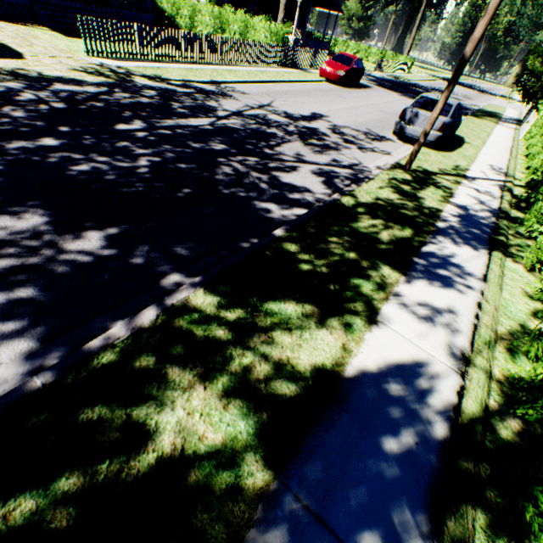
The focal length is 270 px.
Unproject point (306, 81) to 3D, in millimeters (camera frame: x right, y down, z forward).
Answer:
(2243, -12135, 17297)

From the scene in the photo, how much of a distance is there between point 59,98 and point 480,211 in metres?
11.6

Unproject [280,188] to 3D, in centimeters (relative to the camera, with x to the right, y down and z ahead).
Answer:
(20, -185, 607)

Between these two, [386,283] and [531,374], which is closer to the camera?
[531,374]

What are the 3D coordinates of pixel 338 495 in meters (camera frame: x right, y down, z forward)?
(0.53, 1.79, 2.18)

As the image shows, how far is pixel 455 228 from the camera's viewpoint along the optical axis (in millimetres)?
6039

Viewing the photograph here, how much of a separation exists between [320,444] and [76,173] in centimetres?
577

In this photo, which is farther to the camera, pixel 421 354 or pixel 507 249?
pixel 507 249

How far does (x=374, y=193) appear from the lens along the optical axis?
656 centimetres

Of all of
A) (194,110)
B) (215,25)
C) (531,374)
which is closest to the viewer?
(531,374)

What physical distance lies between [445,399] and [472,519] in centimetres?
100

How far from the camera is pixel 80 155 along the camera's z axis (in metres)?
5.42

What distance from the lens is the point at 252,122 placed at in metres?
9.10

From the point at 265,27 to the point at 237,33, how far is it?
2533 mm

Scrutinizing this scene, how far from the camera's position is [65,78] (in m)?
8.65

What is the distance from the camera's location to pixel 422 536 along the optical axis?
2.09 m

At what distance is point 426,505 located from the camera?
2240 millimetres

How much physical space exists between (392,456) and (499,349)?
2.55 metres

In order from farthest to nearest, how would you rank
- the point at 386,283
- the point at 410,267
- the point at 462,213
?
the point at 462,213 → the point at 410,267 → the point at 386,283

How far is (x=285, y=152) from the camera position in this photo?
7734mm

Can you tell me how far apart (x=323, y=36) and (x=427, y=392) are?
5024 centimetres

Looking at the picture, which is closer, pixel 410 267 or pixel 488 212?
pixel 410 267

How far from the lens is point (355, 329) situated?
135 inches
